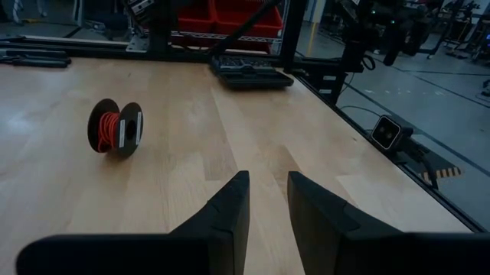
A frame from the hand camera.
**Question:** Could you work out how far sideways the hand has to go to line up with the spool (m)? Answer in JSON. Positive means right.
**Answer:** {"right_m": -0.153}

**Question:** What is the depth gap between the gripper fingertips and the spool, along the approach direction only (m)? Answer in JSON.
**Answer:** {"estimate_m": 0.187}

